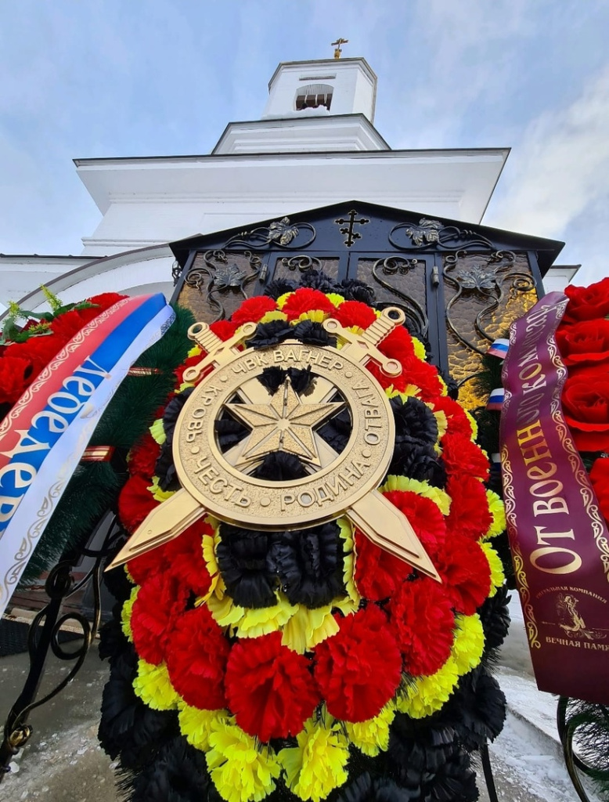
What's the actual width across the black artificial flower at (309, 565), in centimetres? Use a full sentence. To fit around the black artificial flower at (309, 565), the fingers should spread 10.2cm.
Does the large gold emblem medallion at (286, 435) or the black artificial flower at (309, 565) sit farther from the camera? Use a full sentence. Of the pair the large gold emblem medallion at (286, 435) and the black artificial flower at (309, 565), the one farther out is the large gold emblem medallion.
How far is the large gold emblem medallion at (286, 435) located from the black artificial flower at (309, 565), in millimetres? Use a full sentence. A string stretched from the large gold emblem medallion at (286, 435) to the black artificial flower at (309, 565) would measure 221mm.
